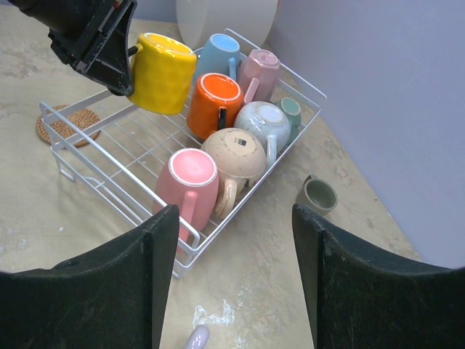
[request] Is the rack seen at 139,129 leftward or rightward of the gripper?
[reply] left
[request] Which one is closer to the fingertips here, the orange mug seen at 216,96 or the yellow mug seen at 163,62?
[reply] yellow mug
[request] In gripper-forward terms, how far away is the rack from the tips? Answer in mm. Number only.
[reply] 329
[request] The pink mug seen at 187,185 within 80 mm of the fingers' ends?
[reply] no
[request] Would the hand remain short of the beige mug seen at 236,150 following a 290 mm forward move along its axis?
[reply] no
